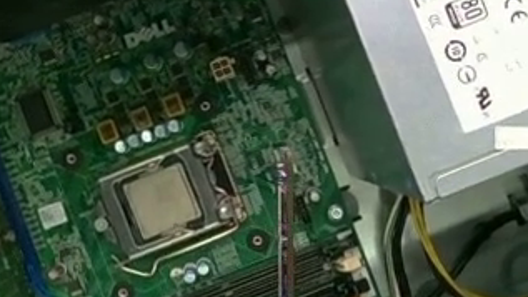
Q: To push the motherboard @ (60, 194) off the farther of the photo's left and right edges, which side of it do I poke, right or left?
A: Left.
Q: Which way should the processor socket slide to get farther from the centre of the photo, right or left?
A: Left.
